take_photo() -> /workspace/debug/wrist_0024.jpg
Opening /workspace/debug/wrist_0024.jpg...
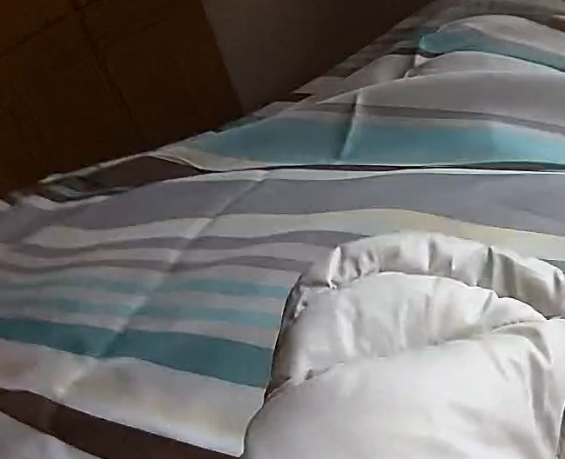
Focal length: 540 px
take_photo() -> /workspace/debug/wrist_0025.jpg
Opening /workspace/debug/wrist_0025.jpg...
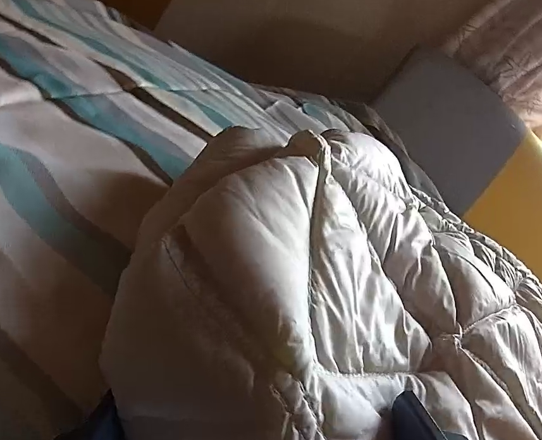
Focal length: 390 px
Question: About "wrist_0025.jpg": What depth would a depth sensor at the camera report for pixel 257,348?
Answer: ~9 cm

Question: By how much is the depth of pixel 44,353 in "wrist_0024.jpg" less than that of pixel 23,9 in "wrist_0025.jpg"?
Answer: 7 cm

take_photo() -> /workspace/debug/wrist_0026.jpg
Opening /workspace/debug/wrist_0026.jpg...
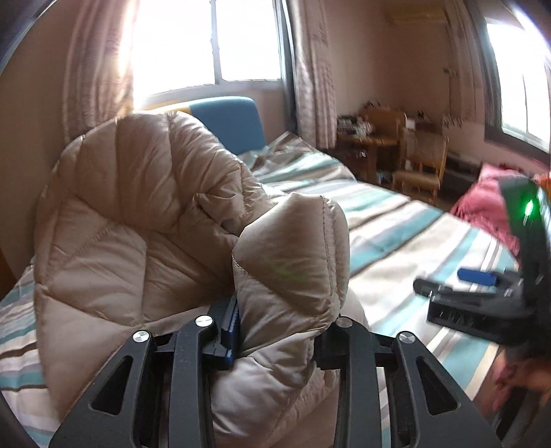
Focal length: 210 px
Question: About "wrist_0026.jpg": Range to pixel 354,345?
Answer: ~6 cm

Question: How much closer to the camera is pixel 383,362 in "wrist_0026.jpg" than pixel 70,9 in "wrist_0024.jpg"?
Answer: 106 cm

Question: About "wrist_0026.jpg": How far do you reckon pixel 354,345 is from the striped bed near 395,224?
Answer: ~35 cm

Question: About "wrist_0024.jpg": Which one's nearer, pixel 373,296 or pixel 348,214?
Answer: pixel 373,296

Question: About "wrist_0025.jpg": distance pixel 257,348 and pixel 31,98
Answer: ~24 cm

